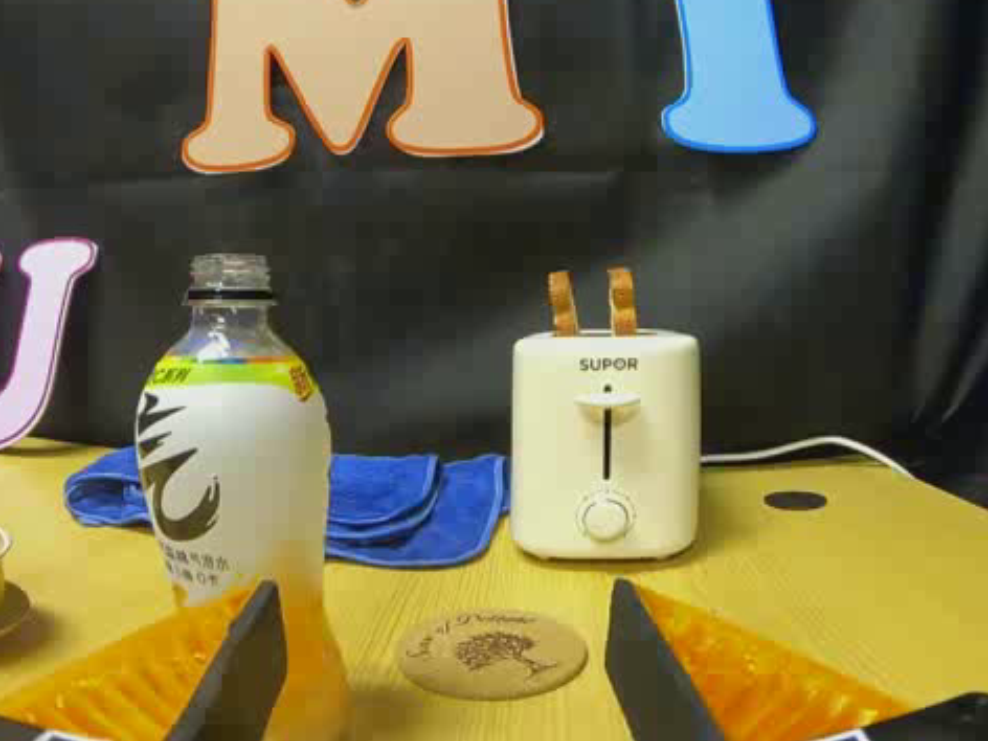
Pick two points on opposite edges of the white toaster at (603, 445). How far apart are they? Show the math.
Real span ≈ 11.6 cm
Edges: (511, 445), (698, 445)
Span in pixels = 698 − 511 = 187 px
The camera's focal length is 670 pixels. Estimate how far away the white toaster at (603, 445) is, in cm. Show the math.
Distance = focal length × real span ÷ span in pixels = 670 × 11.6 ÷ 187 = 41.6 cm
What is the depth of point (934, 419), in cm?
54.6
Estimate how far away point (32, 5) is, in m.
0.64
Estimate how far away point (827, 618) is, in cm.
27.9
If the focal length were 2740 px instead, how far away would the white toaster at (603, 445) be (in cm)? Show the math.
Distance = focal length × real span ÷ span in pixels = 2740 × 11.6 ÷ 187 = 170.0 cm
